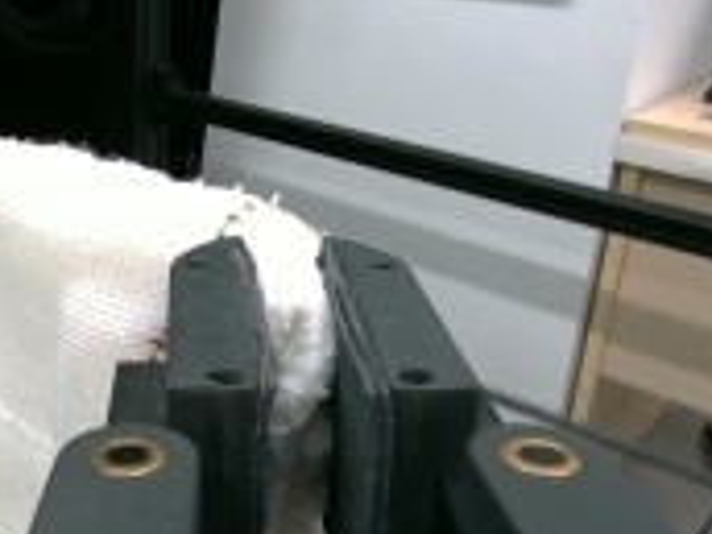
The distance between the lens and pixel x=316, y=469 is 0.10 m.
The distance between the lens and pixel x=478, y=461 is 0.07 m.
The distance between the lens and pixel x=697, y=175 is 1.33 m.
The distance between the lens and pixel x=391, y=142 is 1.25 m.
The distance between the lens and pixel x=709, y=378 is 1.45 m.
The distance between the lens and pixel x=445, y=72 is 1.48 m.
